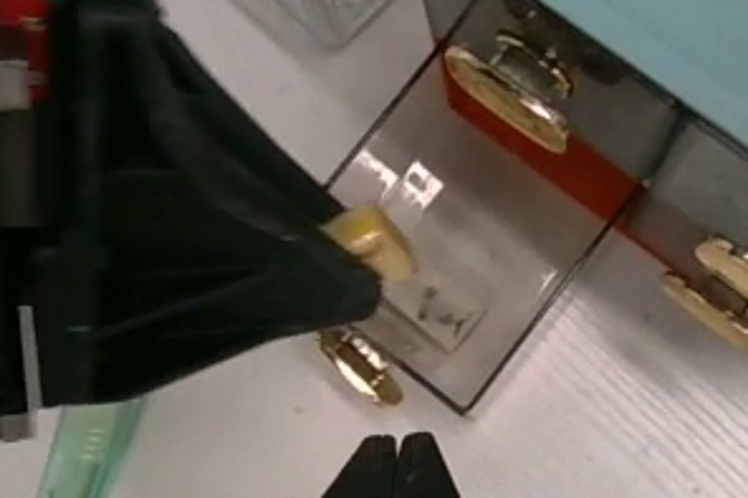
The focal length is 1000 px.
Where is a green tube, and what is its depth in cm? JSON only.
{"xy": [92, 441], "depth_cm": 36.5}
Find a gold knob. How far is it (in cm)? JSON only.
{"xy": [524, 87], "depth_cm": 25.9}
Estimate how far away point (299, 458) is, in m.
0.366
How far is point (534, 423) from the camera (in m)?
0.361
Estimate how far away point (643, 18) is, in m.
0.225
